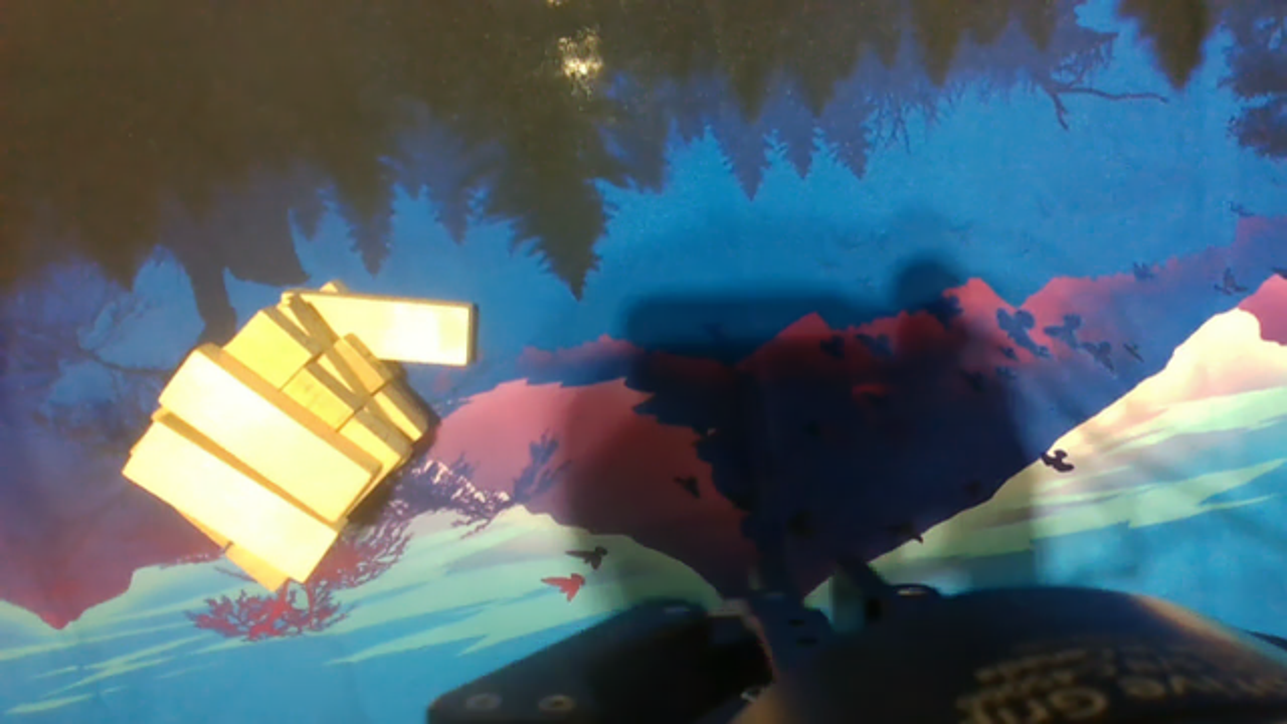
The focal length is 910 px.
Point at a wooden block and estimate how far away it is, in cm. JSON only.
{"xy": [181, 469], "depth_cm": 32.8}
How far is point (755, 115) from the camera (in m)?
0.396
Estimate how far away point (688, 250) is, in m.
0.408
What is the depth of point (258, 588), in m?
0.434
